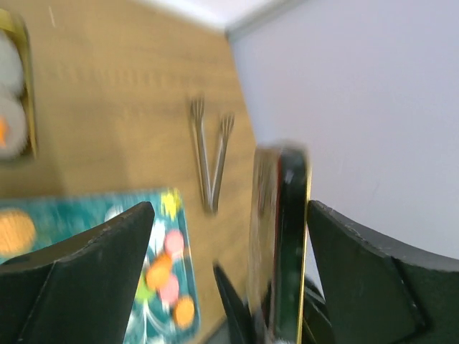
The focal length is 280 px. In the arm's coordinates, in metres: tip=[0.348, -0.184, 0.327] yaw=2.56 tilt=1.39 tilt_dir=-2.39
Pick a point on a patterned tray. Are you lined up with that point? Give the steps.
Patterned tray: pixel (59, 218)
Going straight down, the gripper lands at: (15, 253)
Offset right in the picture: about 0.039 m
Offset up in the picture: about 0.048 m
Picture right, in the arm's axes = (cos(yaw), sin(yaw)) = (cos(2.56), sin(2.56)) = (-0.836, 0.549)
Picture up, in the arm's axes = (-sin(yaw), cos(yaw)) = (-0.549, -0.836)
Move = offset right * picture right + offset up * picture up = 0.039 * (-0.836, 0.549) + 0.048 * (-0.549, -0.836) = (-0.059, -0.019) m
Target = tip + move = (0.348, -0.184) + (-0.059, -0.019) = (0.289, -0.203) m
Length of the move = sqrt((-0.059)^2 + (-0.019)^2) = 0.062 m
Lined up (within 0.02 m)? 0.062 >= 0.02, so no
